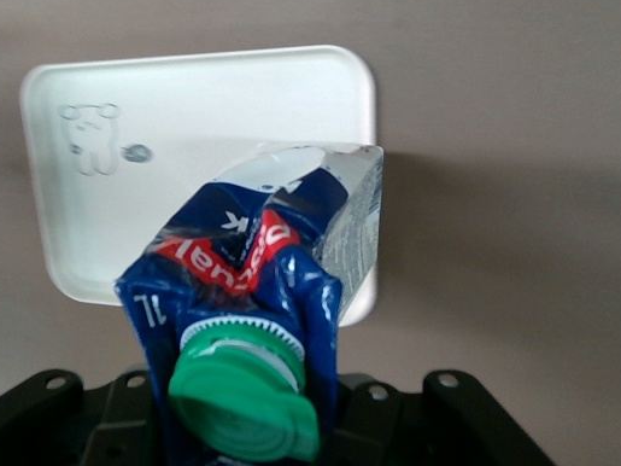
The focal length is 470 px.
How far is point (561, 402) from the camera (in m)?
0.352
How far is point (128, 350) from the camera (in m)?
0.459
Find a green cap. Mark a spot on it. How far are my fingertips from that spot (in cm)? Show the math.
Where the fingertips would meet: pixel (244, 348), depth ≈ 16.4 cm
Green cap: pixel (236, 386), depth ≈ 9.1 cm
Forward = object depth - fingertip depth = 9.1 - 16.4 = -7.3 cm
Right of the fingertips ≈ 0.3 cm
Down from the fingertips ≈ -1.9 cm
Total distance = √(forward² + right² + down²) = √((-7.3)² + 0.3² + (-1.9)²) = 7.5 cm
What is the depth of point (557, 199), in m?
0.323
